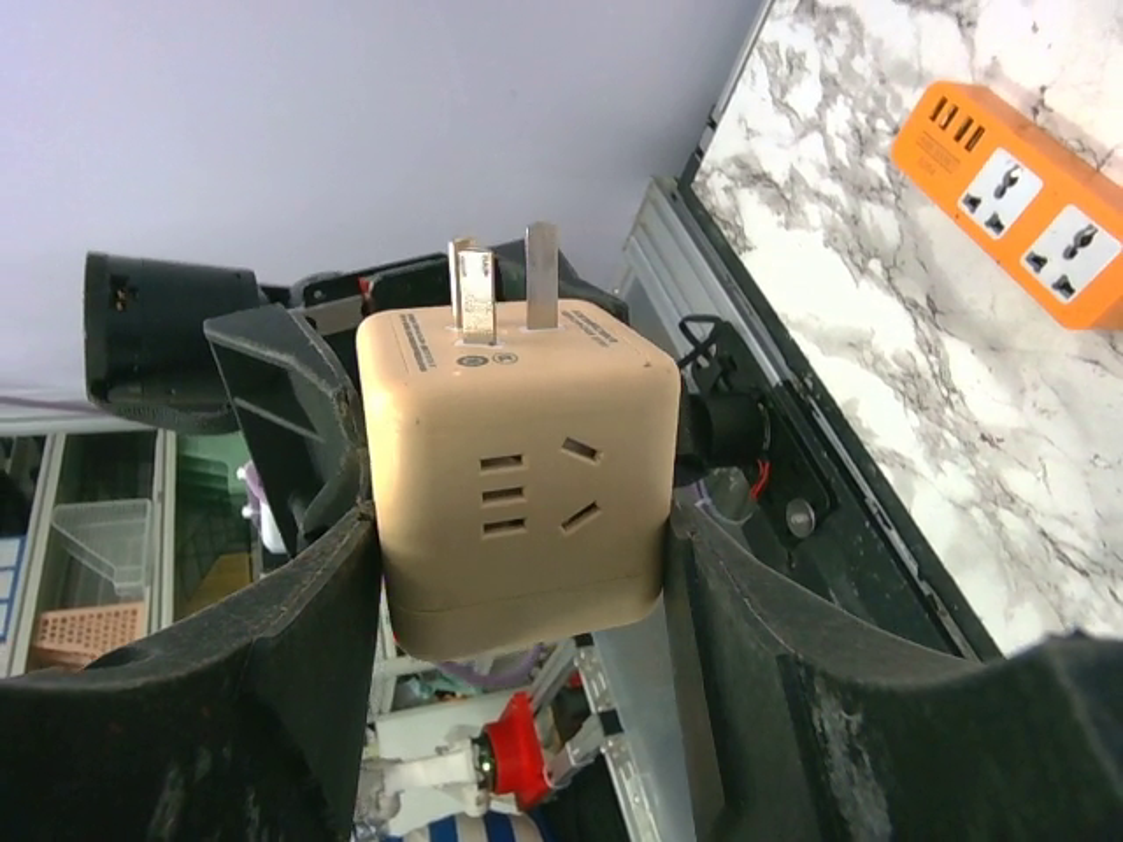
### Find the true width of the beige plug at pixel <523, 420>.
roughly 2.1 in

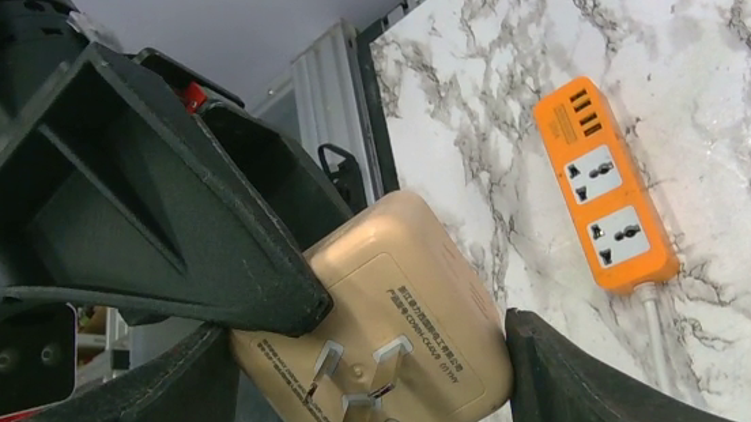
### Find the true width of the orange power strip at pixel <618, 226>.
roughly 2.0 in

